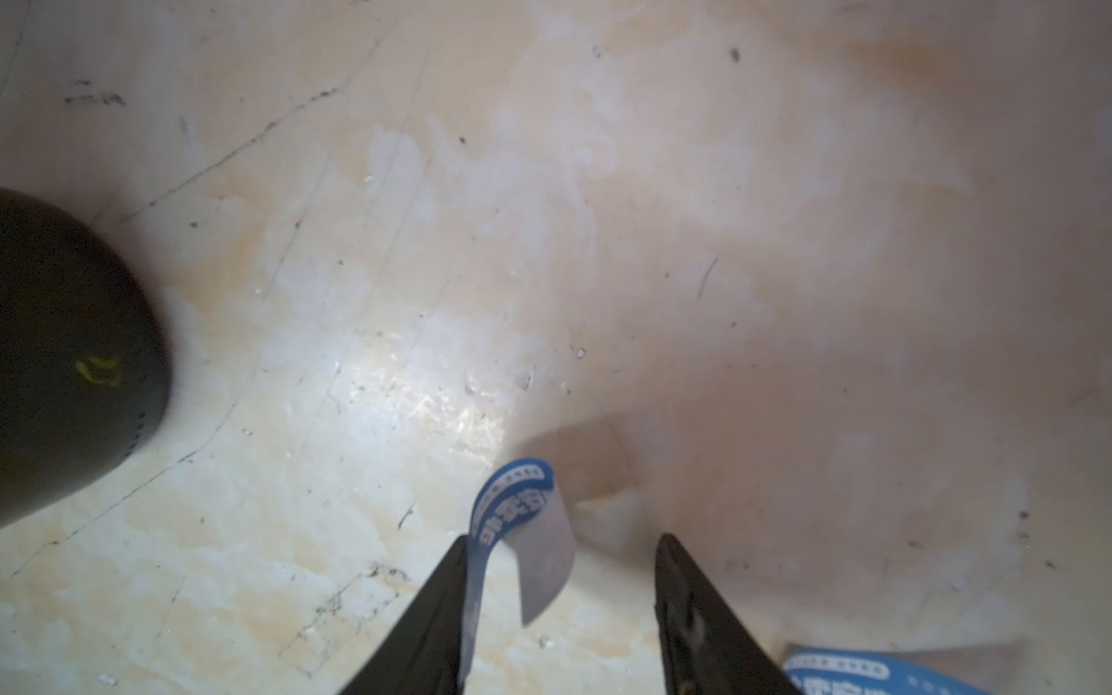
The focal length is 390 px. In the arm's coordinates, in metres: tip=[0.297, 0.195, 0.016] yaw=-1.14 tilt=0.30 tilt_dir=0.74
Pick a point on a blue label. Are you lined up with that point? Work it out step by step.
Blue label: pixel (518, 522)
Spot straight below the gripper: (562, 559)
Offset right in the image ≈ -0.009 m
Offset up in the image ≈ 0.011 m
Image right, in the arm's axes = (cos(yaw), sin(yaw)) = (cos(-1.14), sin(-1.14)) = (0.418, -0.909)
Image up, in the arm's axes = (-sin(yaw), cos(yaw)) = (0.909, 0.418)
Move = offset right × image right + offset up × image up = -0.009 × (0.418, -0.909) + 0.011 × (0.909, 0.418) = (0.006, 0.013) m
Target = tip + move = (0.297, 0.195) + (0.006, 0.013) = (0.303, 0.208) m
Distance to move = √(0.006² + 0.013²) = 0.014 m
Lined up (within 0.02 m)? 0.014 < 0.02, so yes
